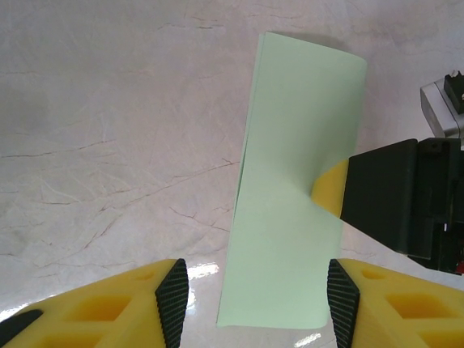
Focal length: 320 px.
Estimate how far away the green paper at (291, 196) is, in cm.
23.5
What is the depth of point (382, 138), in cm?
29.8
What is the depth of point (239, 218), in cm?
20.5
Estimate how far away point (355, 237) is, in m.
0.287
